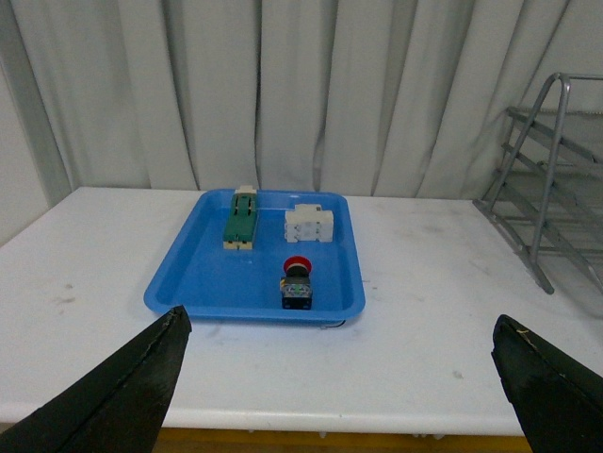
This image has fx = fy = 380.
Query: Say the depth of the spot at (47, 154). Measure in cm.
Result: 66.7
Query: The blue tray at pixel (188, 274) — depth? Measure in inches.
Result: 20.7
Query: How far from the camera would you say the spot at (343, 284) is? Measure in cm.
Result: 50.5
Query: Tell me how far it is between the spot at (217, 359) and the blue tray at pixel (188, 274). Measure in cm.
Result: 15.8
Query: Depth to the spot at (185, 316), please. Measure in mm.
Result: 99
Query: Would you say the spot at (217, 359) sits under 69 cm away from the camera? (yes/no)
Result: yes
